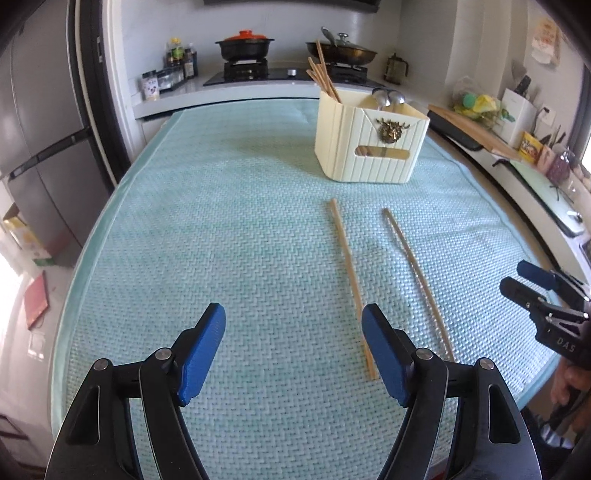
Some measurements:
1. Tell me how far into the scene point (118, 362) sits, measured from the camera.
15.2cm
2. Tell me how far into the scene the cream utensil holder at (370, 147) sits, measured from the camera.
31.6cm
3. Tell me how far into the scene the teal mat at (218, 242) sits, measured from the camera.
26.4cm
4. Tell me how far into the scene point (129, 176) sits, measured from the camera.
35.8cm
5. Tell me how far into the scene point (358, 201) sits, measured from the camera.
32.1cm
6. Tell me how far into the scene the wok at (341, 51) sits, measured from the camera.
69.9cm
